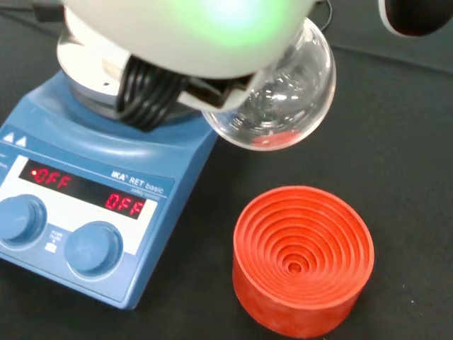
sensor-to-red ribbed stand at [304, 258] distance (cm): 33.4
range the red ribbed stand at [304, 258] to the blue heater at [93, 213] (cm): 16.2
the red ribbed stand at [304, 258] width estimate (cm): 9.2
